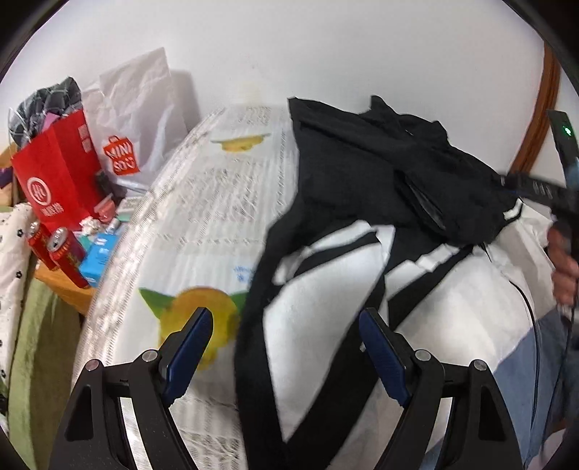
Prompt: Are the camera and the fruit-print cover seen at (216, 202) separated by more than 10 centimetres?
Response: Yep.

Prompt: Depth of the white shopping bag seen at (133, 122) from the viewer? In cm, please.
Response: It's roughly 29.9 centimetres from the lens.

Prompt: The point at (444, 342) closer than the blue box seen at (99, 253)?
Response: Yep.

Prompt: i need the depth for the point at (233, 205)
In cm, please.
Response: 19.9 centimetres.

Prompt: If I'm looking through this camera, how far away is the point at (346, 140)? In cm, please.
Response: Approximately 28.8 centimetres.

